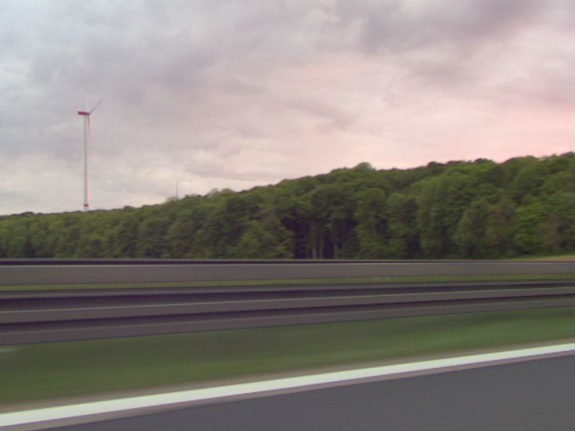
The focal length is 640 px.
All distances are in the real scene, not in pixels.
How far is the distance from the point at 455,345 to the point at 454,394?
2.66 metres

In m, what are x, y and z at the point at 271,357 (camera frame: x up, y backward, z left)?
(-1.62, -7.58, 0.20)

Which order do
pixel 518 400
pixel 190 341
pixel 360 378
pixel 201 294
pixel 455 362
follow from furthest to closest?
pixel 201 294
pixel 455 362
pixel 190 341
pixel 360 378
pixel 518 400

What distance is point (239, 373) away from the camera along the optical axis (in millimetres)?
6804

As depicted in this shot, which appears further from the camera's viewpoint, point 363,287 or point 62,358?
point 363,287

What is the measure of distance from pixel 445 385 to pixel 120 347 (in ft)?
11.7

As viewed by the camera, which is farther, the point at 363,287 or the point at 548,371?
the point at 363,287

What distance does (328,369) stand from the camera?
746cm

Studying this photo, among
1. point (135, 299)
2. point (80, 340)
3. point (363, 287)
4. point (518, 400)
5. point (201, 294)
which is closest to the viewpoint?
point (80, 340)

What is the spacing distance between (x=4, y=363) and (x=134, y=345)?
1.66 m

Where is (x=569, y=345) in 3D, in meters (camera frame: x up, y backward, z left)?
(-1.86, -10.18, -4.05)

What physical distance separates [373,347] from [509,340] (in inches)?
99.3

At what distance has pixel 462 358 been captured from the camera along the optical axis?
28.6 ft

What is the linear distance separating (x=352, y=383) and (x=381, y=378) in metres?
0.54

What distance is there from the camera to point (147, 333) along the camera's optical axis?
657cm

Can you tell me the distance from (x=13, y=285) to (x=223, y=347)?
271 cm

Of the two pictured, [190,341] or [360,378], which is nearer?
[360,378]

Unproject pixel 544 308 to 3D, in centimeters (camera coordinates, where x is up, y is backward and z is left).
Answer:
(-163, -1241, -452)

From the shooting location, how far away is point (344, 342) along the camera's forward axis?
28.8 ft

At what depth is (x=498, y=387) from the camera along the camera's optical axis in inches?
279

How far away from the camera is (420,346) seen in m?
8.95

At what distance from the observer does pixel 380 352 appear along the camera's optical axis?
27.3 ft

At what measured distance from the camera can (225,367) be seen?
22.6 ft
